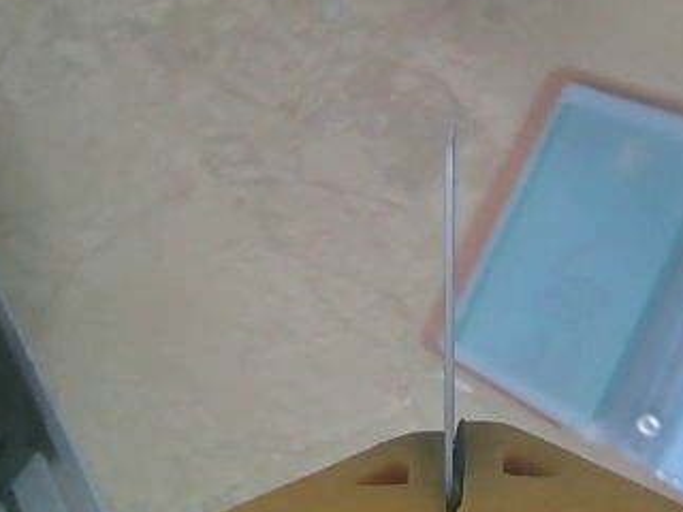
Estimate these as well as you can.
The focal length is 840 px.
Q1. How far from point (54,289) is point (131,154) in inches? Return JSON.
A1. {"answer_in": 2.9}

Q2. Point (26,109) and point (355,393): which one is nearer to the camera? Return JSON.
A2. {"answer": "point (355,393)"}

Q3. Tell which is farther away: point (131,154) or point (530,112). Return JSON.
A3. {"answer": "point (131,154)"}

